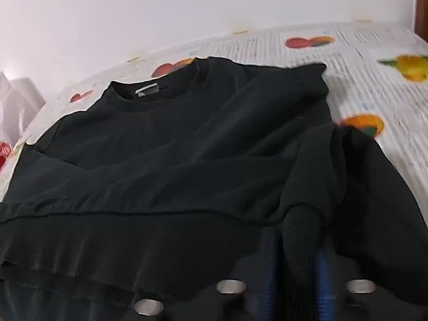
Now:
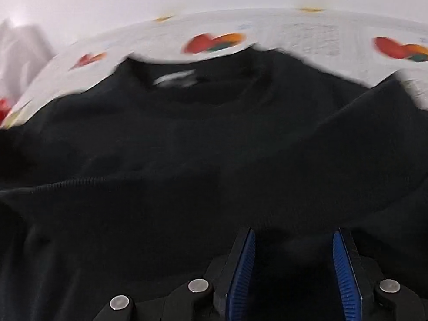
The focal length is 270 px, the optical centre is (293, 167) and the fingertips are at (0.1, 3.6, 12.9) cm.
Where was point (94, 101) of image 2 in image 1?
[90, 113]
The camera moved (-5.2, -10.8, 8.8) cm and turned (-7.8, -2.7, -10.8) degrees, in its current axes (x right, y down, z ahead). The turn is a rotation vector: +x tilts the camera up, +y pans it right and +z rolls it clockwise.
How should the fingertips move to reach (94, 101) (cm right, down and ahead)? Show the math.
Same point in image 1: (90, 113)
Lens distortion: too large to triangulate
Depth ≈ 22.6 cm
Right of the camera ≈ -21.4 cm
Down from the camera ≈ -7.1 cm
From the fingertips = (right, down, depth) − fingertips = (-21.4, -7.1, 22.6) − (0.1, 3.6, 12.9) = (-21.5, -10.7, 9.7) cm
Between the fingers? no
